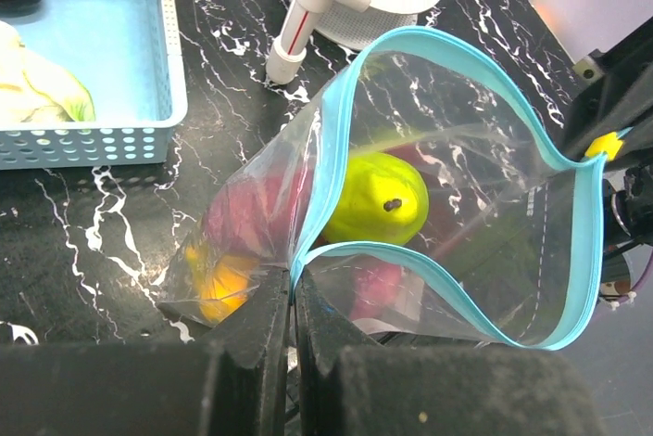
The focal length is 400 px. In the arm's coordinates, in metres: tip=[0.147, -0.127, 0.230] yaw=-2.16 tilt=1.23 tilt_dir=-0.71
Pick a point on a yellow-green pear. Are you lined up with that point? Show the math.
Yellow-green pear: pixel (375, 196)
Where the gripper would land if it went straight down: (291, 274)
Offset right in the picture ~ 0.063 m
Offset up in the picture ~ 0.058 m
Picture right, in the arm's axes = (cos(yaw), sin(yaw)) = (cos(-2.16), sin(-2.16)) = (-0.556, -0.831)
Picture up, in the arm's axes = (-sin(yaw), cos(yaw)) = (0.831, -0.556)
Move = offset right * picture right + offset up * picture up = 0.063 * (-0.556, -0.831) + 0.058 * (0.831, -0.556) = (0.013, -0.085) m
New position = tip + move = (0.147, -0.127) + (0.013, -0.085) = (0.160, -0.212) m
Length of the move = sqrt(0.013**2 + (-0.085)**2) = 0.086 m
Lined up (within 0.02 m)? 0.086 >= 0.02, so no
